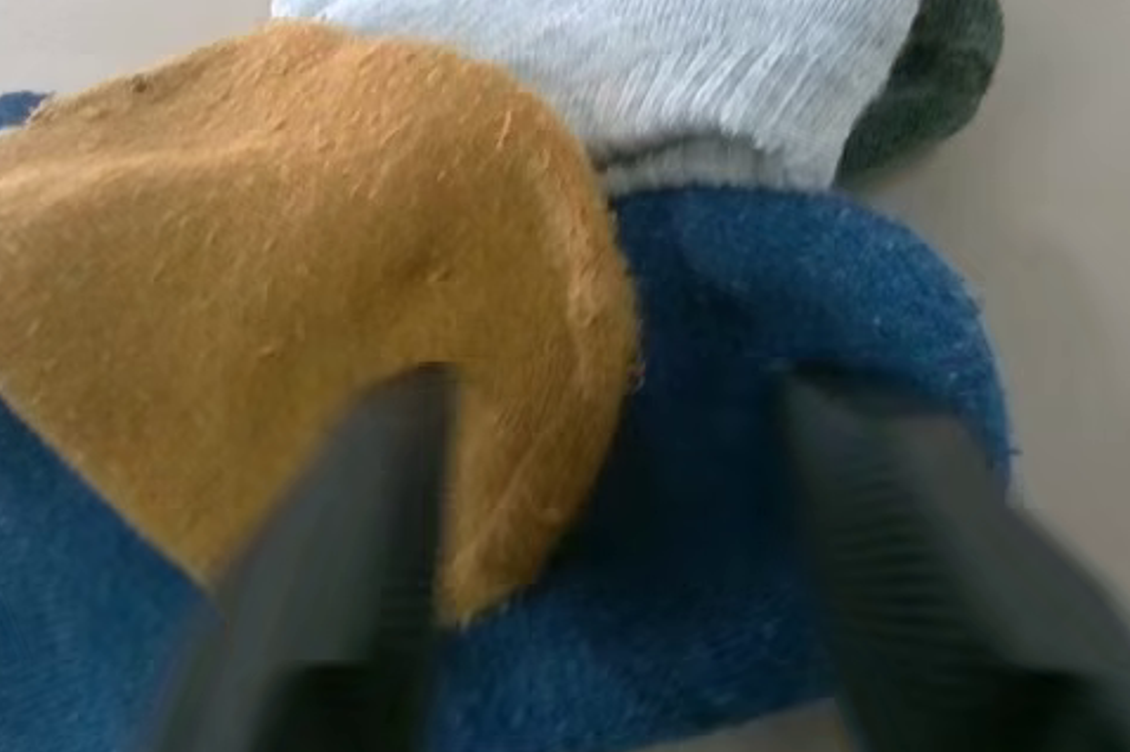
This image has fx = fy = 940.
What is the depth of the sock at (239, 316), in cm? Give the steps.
True size ≈ 7.2 cm
Endpoints: (104, 496), (442, 49)
Apparent size = √((442 − 104)² + (496 − 49)²) = 560 px
Depth = focal length × true size ÷ apparent size = 940 × 7.2 ÷ 560 = 12.1 cm
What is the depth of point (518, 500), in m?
0.102
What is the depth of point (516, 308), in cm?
10.7
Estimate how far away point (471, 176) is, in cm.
11.3
